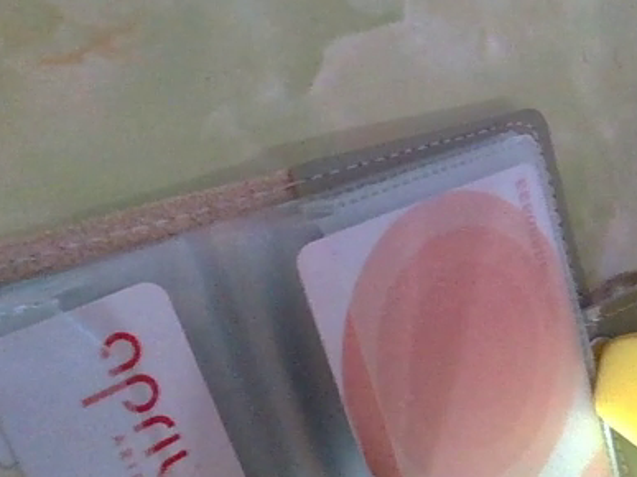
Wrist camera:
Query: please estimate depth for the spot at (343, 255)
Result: 97 mm
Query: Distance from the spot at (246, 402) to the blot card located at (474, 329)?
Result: 40 mm
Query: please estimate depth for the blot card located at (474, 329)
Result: 104 mm
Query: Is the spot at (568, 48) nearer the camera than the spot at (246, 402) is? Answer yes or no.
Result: no
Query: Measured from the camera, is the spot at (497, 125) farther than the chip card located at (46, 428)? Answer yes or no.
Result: yes
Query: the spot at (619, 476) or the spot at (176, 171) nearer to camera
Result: the spot at (176, 171)
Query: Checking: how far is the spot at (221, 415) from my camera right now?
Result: 84 mm
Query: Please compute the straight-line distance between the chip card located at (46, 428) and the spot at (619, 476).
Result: 112 mm
